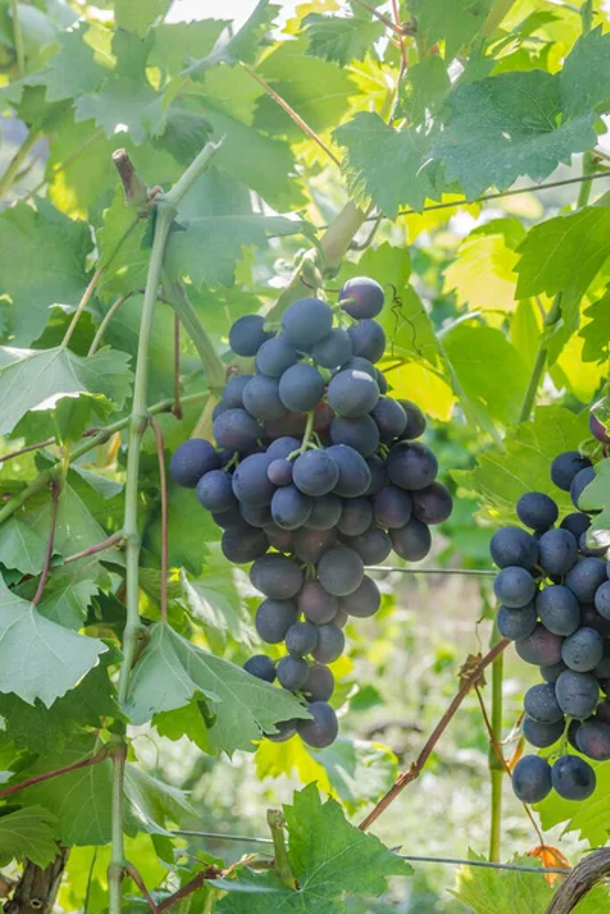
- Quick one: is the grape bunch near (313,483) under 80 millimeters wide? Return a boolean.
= false
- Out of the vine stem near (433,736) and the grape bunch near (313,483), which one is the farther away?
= vine stem
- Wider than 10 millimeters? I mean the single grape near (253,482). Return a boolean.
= true
